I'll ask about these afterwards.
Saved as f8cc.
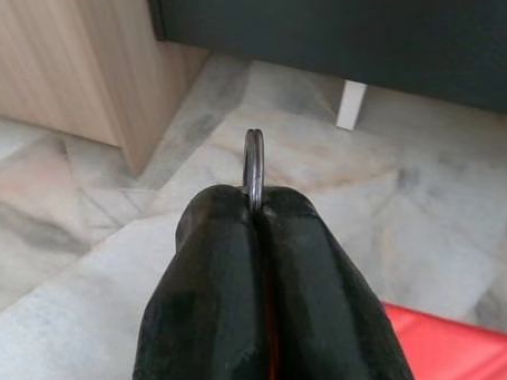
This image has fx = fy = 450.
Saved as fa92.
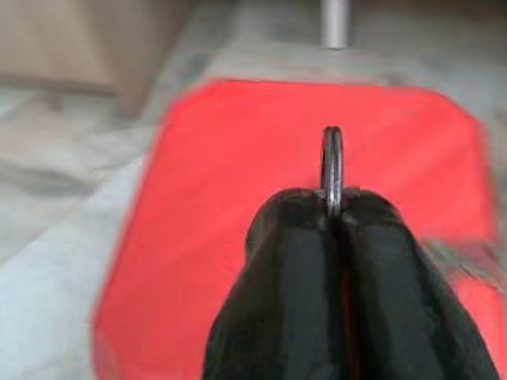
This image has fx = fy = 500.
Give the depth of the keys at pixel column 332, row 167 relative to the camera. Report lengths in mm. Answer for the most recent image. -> Around 96 mm.
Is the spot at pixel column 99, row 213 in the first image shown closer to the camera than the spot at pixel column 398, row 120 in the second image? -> No.
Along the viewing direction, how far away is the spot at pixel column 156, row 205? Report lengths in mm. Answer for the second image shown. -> Around 369 mm.
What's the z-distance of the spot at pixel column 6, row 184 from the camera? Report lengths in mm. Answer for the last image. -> Around 976 mm.
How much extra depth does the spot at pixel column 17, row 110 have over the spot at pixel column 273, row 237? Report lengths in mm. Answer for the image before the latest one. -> Around 775 mm.
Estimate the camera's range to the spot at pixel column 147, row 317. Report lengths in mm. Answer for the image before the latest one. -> Around 65 mm.
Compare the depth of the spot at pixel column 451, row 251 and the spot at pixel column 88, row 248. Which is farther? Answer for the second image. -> The spot at pixel column 88, row 248.
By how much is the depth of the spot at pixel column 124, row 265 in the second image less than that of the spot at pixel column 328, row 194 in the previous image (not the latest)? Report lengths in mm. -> 539 mm.
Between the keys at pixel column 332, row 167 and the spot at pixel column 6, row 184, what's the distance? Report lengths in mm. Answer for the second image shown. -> Around 1000 mm.
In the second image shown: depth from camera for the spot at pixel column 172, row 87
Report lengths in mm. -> Around 1068 mm.
